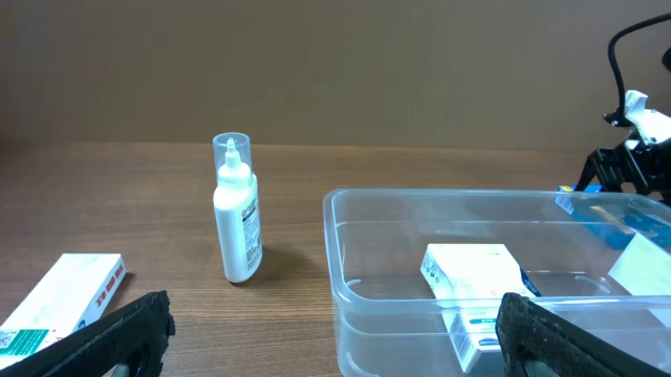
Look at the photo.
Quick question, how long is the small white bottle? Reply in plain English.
Approximately 0.14 m.
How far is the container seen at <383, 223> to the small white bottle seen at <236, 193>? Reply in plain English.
My estimate is 0.13 m.
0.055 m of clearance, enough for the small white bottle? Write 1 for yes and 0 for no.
1
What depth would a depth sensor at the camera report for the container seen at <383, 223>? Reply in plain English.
Estimated at 0.32 m.
